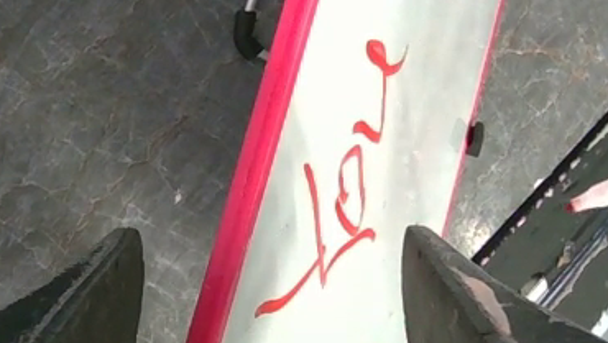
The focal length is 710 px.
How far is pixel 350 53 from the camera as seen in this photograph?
0.582 ft

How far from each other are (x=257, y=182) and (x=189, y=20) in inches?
9.14

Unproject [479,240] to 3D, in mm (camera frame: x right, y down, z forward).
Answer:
(115, 45, 474)

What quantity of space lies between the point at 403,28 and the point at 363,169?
0.046 meters

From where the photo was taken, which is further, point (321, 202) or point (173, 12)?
point (173, 12)

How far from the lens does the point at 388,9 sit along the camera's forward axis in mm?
201

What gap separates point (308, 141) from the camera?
162 millimetres

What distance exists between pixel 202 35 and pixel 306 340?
208mm

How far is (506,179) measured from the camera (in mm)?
483

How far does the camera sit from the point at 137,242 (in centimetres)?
14.0

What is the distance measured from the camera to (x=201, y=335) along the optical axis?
0.462ft

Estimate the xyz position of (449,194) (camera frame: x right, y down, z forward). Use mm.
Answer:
(80, 13, 400)

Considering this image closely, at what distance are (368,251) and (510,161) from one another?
10.57 inches

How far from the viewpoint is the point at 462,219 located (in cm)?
46.4

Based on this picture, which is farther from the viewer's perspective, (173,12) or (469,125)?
(469,125)

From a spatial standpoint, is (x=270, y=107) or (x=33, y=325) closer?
(x=33, y=325)

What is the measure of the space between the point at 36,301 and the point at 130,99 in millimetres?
249

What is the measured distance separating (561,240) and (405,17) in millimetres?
348

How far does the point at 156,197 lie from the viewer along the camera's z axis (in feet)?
1.159

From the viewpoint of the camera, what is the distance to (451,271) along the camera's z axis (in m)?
0.114

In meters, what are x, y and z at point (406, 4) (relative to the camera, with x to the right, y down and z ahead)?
(0.031, -0.052, 0.219)

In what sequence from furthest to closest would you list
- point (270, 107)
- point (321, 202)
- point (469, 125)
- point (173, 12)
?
point (469, 125) → point (173, 12) → point (321, 202) → point (270, 107)

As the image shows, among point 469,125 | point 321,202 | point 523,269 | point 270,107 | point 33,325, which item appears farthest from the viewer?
point 523,269
